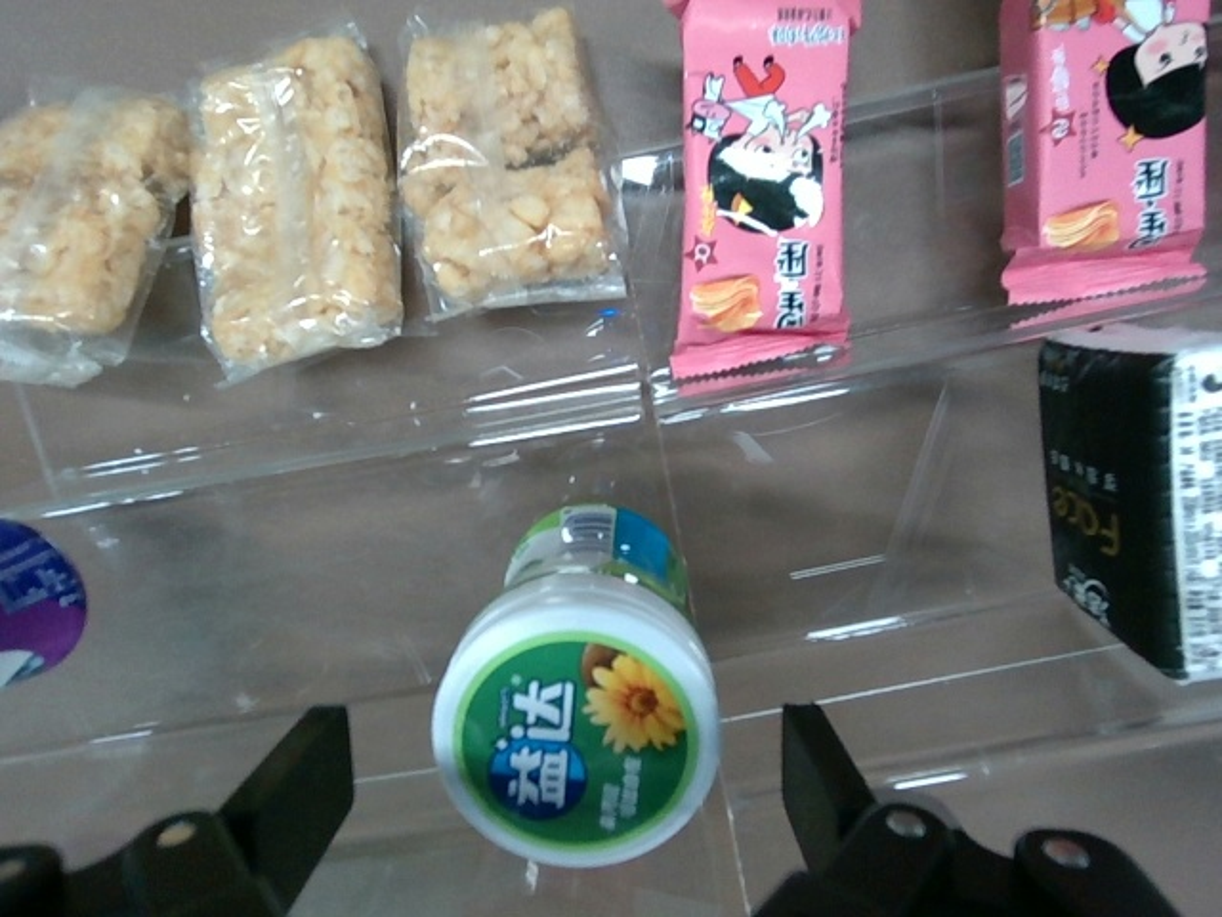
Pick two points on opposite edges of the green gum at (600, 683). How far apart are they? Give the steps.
Physical span ~ 5.3 cm
Edges: (432, 729), (705, 655)
Span in the image = sqrt((705 - 432)**2 + (729 - 655)**2) = 283 px
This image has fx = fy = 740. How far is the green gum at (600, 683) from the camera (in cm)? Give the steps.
Distance from the camera = focal length * physical span / span in the image = 740 * 5.3 / 283 = 13.9 cm
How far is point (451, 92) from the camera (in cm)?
24.6
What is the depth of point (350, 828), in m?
0.325
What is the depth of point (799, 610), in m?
0.303
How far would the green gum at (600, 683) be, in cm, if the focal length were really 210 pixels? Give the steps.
Distance from the camera = focal length * physical span / span in the image = 210 * 5.3 / 283 = 3.9 cm
